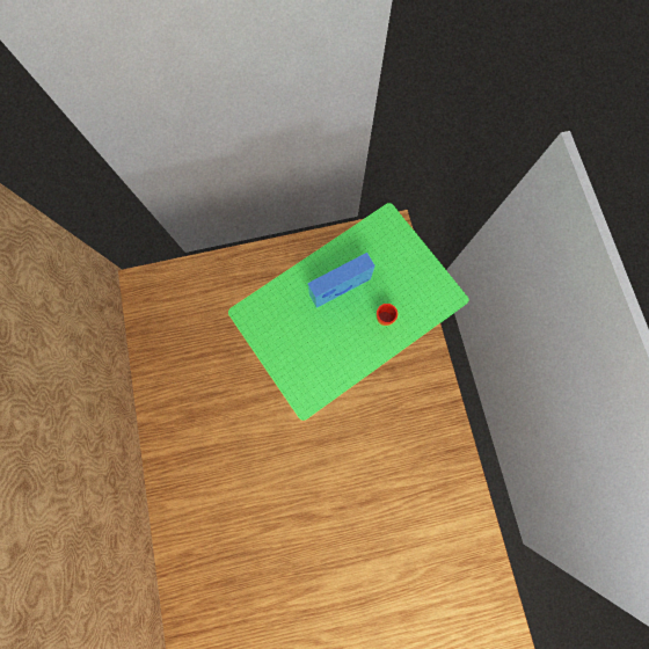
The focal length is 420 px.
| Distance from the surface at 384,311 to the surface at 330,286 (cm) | 15.9cm |
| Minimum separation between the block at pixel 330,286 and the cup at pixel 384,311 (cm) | 7.5cm |
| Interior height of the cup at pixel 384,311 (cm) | 4.2cm |
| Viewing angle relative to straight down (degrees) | 12 deg |
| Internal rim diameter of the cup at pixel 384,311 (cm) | 4.1cm |
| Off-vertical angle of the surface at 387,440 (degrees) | 90 deg |
